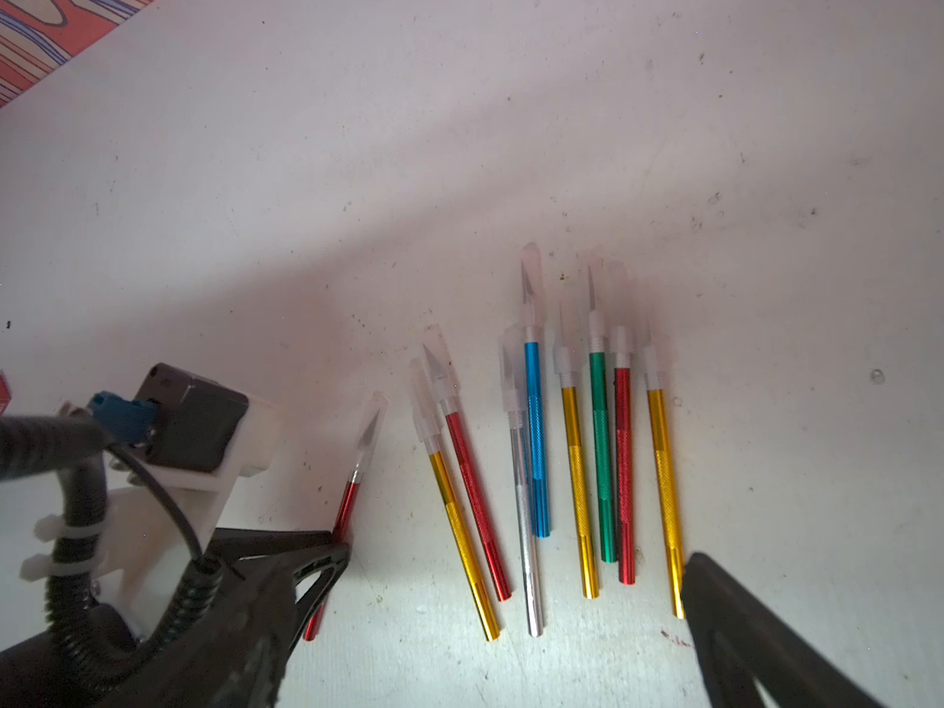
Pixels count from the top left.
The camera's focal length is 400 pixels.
Please state the horizontal and vertical adjustment that aligns the gripper's axis with the cloudy cap near (530, 270).
Answer:
Right 21 mm; up 22 mm
How far should I advance the hand so its fingertips are level with the cloudy cap near (530, 270)?
Answer:
165 mm
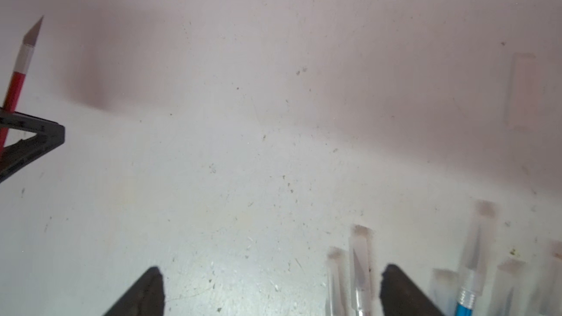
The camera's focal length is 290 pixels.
Please state the horizontal and vertical adjustment that aligns the gripper's axis with the loose cap near (522, 91).
Answer:
Right 153 mm; up 20 mm
How far should I advance the hand so its fingertips are level with the loose cap near (522, 91)?
Answer:
106 mm
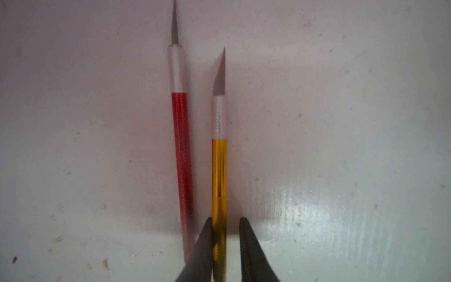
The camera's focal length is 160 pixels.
Please state the horizontal and vertical adjustment that aligns the gripper's axis with the gold knife near (219, 171).
Answer:
Left 4 mm; up 38 mm
How far should I advance the hand so its fingertips are level with the red knife near (182, 146)?
Answer:
10 mm
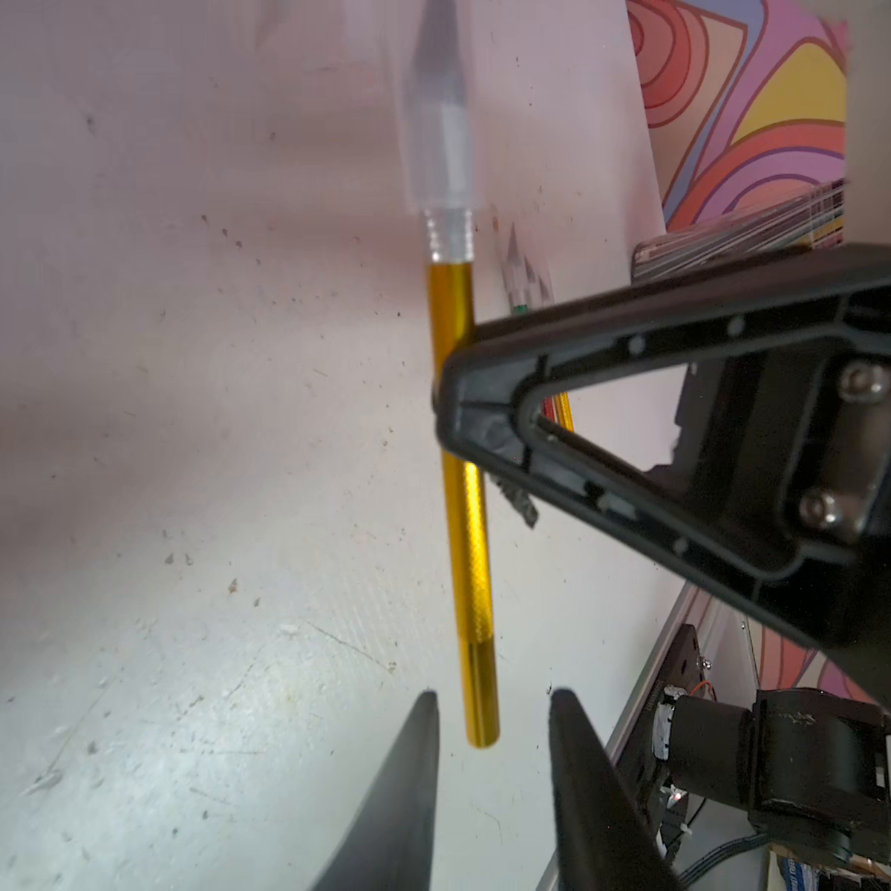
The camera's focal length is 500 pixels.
Please state the horizontal and vertical adjustment that aligns the gripper's axis with the gold carving knife near (465, 541).
Answer:
Left 6 mm; up 27 mm
How far should I advance the hand so its fingertips are level with the gold carving knife near (465, 541)?
Answer:
17 mm
